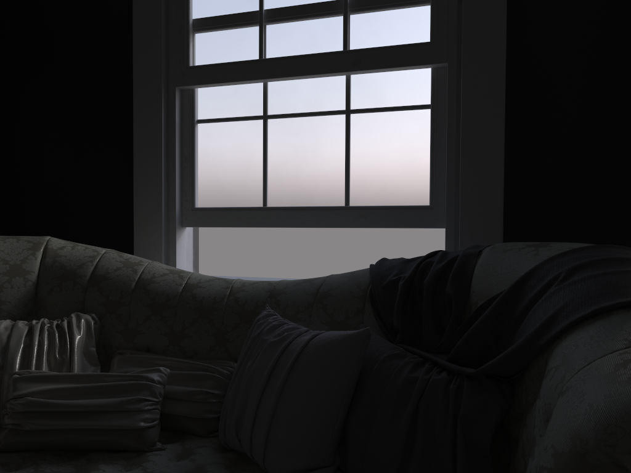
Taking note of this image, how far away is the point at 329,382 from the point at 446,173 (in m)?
1.21

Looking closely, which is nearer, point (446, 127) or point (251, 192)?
point (446, 127)

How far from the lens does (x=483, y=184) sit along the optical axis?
2.32 m

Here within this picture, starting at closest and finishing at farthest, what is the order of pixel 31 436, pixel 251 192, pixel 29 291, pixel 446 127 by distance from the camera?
pixel 31 436
pixel 29 291
pixel 446 127
pixel 251 192

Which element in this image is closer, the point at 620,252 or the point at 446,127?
the point at 620,252

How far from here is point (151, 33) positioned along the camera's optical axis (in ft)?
9.21

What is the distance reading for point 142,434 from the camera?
174cm

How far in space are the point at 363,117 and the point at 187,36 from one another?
1013 mm

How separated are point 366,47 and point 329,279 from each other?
1.14m

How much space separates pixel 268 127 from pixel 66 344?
1.38 m

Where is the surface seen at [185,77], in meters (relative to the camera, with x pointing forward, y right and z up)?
(2.79, -0.67, 0.87)

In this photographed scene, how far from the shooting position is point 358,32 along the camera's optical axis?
252 centimetres

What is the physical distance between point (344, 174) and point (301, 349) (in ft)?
3.89

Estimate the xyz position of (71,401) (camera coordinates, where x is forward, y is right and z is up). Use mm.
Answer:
(1745, -778, -492)

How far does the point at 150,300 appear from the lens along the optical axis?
7.30 ft

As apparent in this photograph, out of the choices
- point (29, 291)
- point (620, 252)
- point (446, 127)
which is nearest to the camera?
point (620, 252)

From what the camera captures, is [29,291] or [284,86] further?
[284,86]

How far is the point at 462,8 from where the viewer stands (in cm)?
232

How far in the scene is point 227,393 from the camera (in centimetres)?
182

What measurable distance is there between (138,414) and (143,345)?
0.46 metres

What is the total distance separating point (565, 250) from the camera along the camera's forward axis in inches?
58.4

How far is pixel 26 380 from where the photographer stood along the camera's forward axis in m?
1.83

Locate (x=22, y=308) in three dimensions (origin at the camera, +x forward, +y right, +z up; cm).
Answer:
(224, -120, -25)
